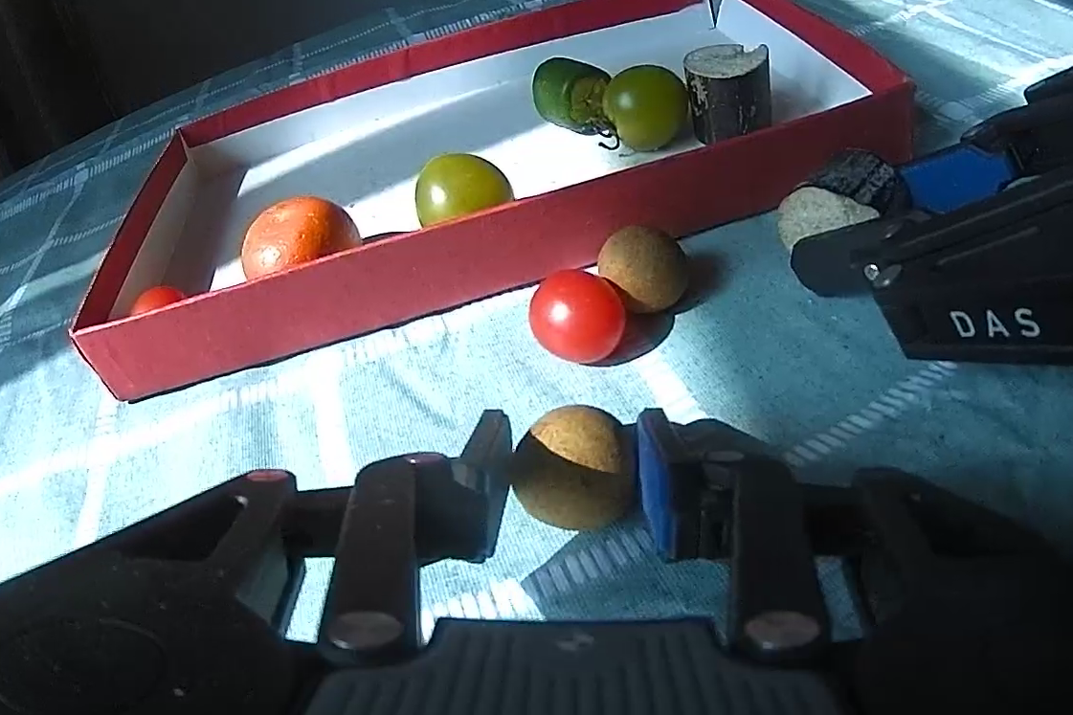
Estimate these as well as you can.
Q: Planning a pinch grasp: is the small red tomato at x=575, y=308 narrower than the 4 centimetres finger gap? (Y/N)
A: Y
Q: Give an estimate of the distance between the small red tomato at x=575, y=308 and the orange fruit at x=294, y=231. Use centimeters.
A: 10.3 centimetres
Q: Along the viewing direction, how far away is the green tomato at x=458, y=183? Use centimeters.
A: 23.9 centimetres
